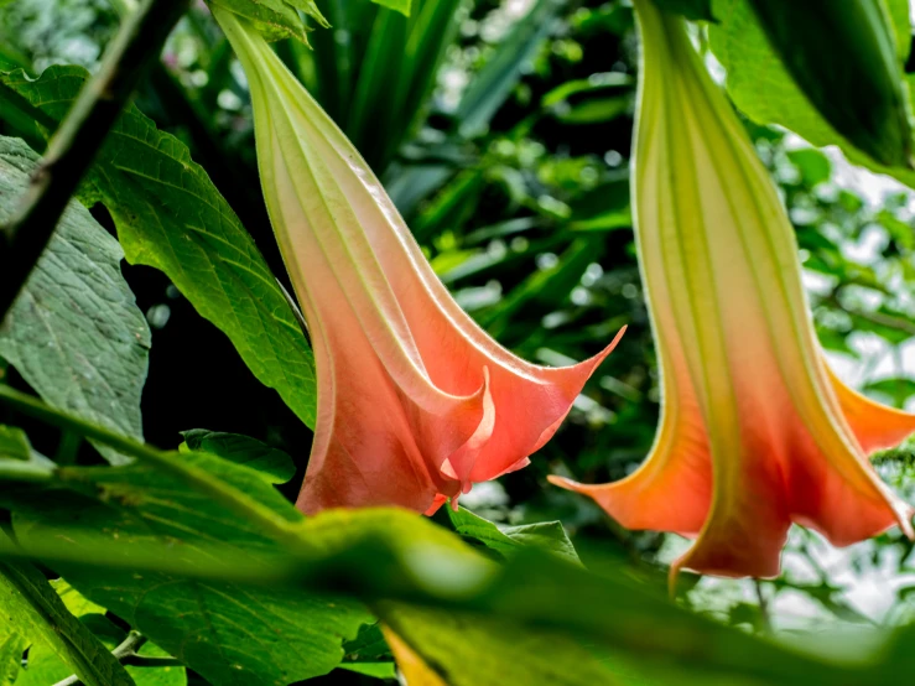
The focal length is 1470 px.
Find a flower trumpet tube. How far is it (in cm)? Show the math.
Position in the image: (384, 322)
Edge pixels: (217, 6), (466, 489)
Size in pixels = sqrt((466 - 217)**2 + (489 - 6)**2) = 543 px
Real size ~ 19.0 cm
Depth = focal length * real size / size in pixels = 1470 * 19.0 / 543 = 51.4 cm
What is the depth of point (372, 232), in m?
0.530
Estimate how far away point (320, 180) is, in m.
0.533
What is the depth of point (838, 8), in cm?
42.9
